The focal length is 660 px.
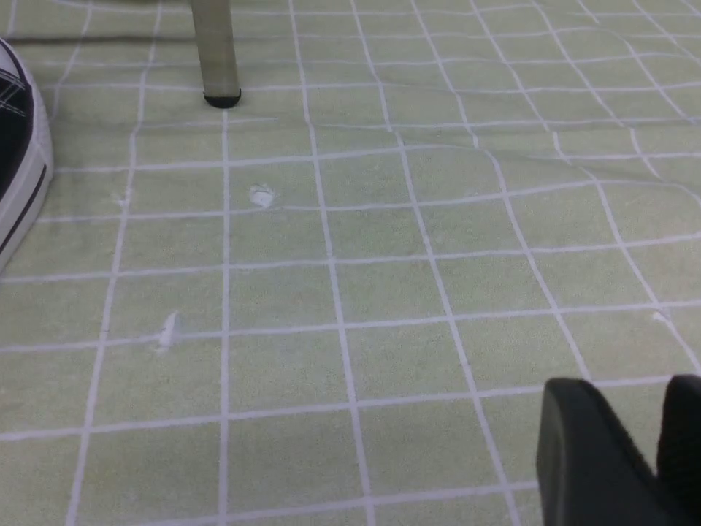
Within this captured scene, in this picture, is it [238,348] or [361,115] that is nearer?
[238,348]

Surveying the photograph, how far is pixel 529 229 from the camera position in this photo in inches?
12.82

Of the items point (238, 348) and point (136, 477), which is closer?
point (136, 477)

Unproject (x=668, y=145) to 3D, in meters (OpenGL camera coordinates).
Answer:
(0.192, 0.071, -0.400)

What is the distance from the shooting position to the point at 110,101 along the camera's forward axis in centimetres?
41.9

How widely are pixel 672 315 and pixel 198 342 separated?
0.666 feet

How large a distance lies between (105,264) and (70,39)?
257mm

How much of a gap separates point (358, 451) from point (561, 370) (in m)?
0.090

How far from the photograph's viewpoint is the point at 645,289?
29.6 cm

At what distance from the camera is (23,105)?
328 mm

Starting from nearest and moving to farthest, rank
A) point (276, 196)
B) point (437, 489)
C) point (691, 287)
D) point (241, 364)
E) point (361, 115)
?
point (437, 489) < point (241, 364) < point (691, 287) < point (276, 196) < point (361, 115)

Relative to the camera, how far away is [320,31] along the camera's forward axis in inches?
20.06

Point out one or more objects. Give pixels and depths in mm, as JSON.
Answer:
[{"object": "rack leg", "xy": [216, 52], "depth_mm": 392}]

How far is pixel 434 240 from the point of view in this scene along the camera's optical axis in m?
0.321

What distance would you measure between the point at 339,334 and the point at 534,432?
0.087 m

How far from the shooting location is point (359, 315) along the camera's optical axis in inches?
11.24

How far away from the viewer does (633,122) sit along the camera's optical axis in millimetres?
420

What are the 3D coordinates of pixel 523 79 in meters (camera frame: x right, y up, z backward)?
(0.119, 0.126, -0.457)
